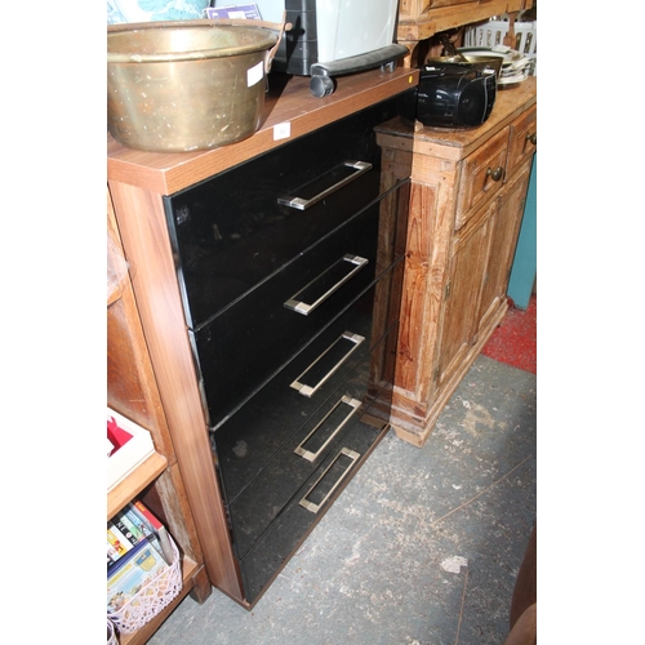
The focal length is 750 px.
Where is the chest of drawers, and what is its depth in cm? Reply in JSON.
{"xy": [292, 324], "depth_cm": 169.2}
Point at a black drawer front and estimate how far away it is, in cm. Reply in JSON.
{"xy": [299, 408], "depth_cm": 184.1}
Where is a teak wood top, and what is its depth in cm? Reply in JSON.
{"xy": [267, 137], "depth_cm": 143.0}
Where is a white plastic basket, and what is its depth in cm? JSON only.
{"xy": [150, 597], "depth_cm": 178.8}
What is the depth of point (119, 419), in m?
1.717
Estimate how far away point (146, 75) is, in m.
1.238
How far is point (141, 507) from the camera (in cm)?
186.1
